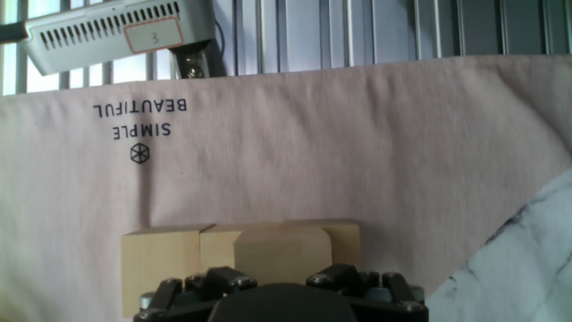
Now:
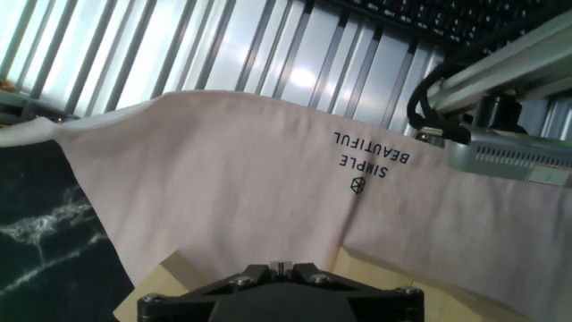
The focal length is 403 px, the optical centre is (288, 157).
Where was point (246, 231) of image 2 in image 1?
[36, 252]
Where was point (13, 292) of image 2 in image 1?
out of view
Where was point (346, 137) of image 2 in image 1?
[108, 106]
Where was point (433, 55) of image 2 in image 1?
out of view
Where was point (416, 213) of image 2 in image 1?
[218, 158]
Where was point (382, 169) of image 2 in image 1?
[164, 126]
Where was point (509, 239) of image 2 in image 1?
[329, 146]
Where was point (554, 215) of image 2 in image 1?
[368, 101]
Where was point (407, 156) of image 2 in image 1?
[183, 101]
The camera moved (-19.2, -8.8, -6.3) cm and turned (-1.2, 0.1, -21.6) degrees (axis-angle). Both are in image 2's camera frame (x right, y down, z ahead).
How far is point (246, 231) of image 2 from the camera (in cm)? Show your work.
Same point in image 1: (36, 252)
Lens distortion: small
Corrected for the turn = (36, 252) rotated by (1.2, -0.1, 21.6) degrees = (20, 144)
Disparity in x = 20 - 246 = -226 px
Pixels from centre = 20 - 288 = -268 px
Depth = (focal length × move right - pixels from centre × move ahead) / disparity = (403 × (-19.2) - (-268) × (-6.3)) / (-226) = (-7737.6 - 1688.4) / (-226) = -9426 / (-226) = 41.7 cm
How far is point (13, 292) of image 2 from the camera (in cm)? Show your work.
Same point in image 1: out of view, so can't triangulate
Depth ≈ 41.5 cm
